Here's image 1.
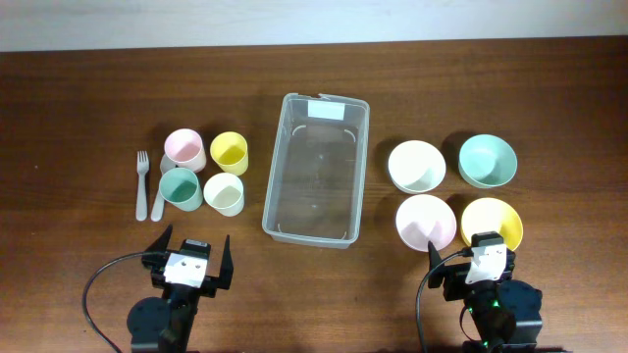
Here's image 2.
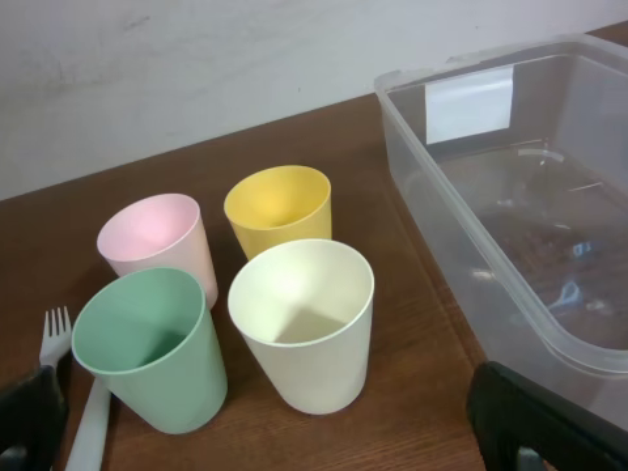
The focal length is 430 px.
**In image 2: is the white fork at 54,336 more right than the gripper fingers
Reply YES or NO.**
NO

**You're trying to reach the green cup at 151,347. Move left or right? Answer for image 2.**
left

